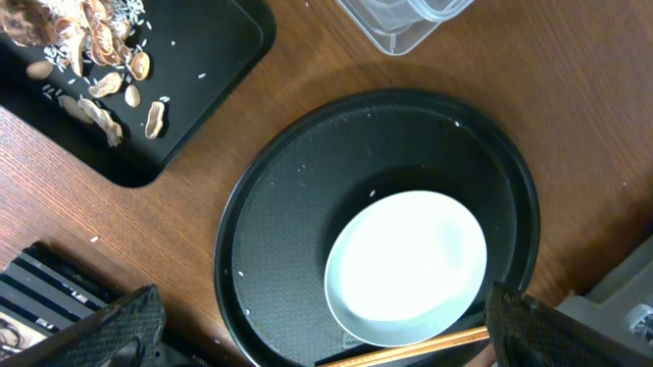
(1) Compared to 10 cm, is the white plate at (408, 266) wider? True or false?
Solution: true
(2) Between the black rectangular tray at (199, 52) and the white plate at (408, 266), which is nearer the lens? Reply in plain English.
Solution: The nearer one is the black rectangular tray.
